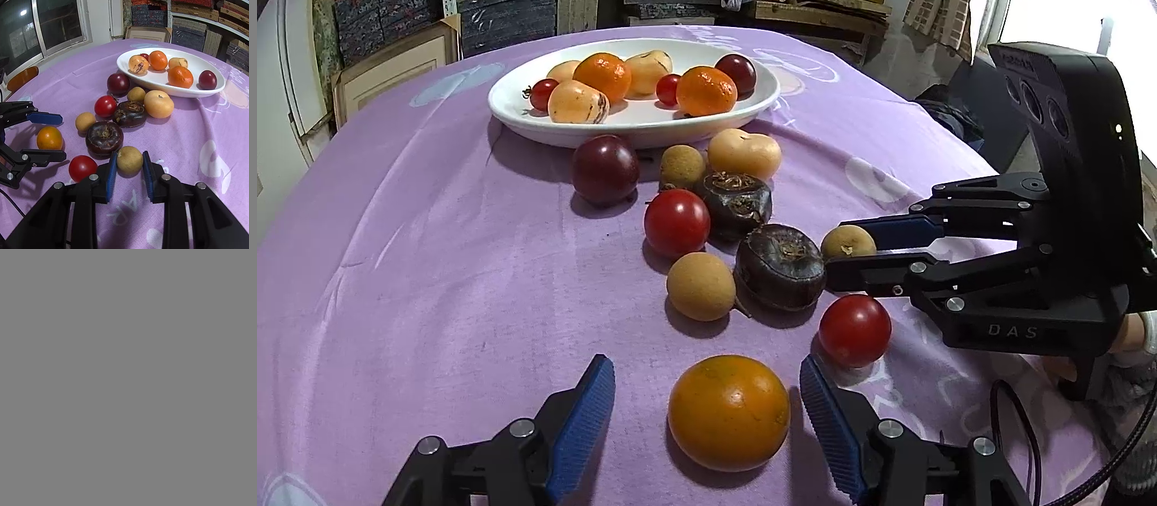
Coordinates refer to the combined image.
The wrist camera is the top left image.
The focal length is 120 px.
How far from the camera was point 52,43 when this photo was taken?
0.934 m

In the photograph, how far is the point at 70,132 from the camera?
16.5cm

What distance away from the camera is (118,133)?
131 millimetres

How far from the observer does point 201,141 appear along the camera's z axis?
13.2 centimetres

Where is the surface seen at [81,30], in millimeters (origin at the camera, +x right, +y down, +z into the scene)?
(-562, -1186, 1058)

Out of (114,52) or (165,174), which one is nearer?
(165,174)

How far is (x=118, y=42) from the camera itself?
1.976 ft

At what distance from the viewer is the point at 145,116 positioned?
0.151 metres

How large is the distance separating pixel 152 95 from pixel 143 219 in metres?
0.150

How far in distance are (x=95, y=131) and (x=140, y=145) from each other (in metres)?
0.056

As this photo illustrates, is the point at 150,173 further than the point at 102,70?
No

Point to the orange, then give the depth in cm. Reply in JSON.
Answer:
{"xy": [49, 138], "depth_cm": 12.1}

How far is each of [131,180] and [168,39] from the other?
56.63 inches

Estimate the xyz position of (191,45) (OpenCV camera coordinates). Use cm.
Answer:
(75.0, -90.2, 94.3)

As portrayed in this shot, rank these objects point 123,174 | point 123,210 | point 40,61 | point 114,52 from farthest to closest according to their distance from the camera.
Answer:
point 40,61 > point 114,52 > point 123,174 > point 123,210

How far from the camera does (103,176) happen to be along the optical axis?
0.083 m

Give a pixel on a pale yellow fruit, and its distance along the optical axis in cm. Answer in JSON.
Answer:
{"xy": [158, 104], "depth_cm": 14.4}

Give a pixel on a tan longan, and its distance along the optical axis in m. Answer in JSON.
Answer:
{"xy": [130, 160], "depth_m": 0.105}

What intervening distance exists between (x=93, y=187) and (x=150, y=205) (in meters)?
0.063

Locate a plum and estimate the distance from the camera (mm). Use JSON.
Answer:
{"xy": [118, 83], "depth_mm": 190}

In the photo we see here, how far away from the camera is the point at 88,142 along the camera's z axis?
126 millimetres
